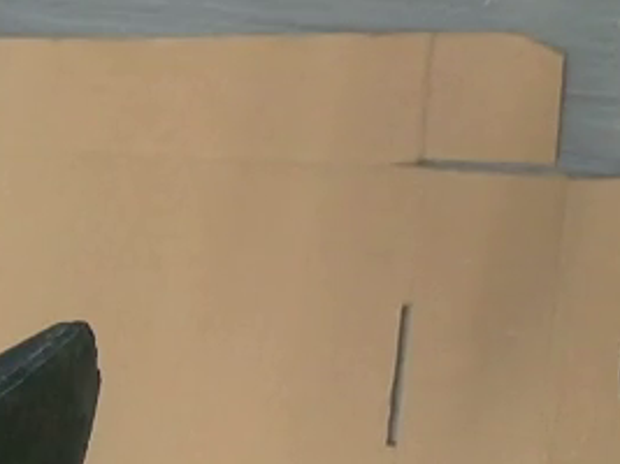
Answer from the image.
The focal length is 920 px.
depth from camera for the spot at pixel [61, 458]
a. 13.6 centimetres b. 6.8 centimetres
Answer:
a
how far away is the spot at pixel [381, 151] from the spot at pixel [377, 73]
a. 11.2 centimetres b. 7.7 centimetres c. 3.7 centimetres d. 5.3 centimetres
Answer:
c
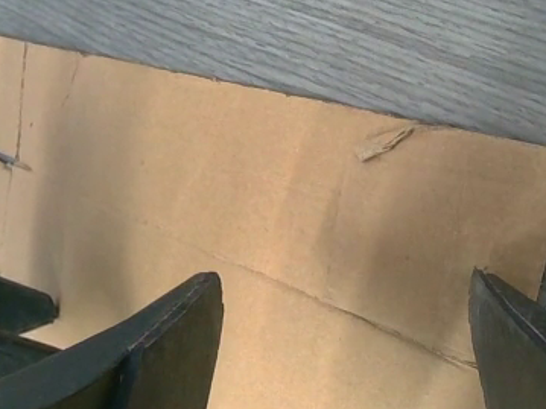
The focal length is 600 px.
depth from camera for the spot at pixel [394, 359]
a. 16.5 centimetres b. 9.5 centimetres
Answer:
a
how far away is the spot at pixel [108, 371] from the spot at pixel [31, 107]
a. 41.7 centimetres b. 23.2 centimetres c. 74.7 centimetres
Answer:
b
